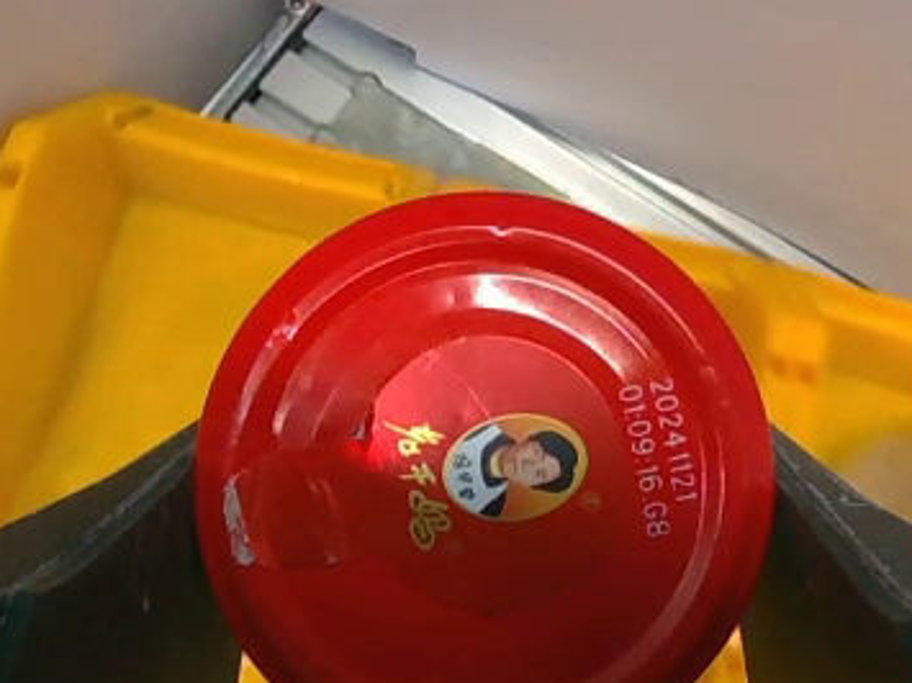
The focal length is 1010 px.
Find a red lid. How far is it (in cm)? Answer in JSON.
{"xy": [484, 455], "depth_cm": 10.5}
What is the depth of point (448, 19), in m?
0.377
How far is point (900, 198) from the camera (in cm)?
33.6
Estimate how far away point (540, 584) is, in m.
0.105
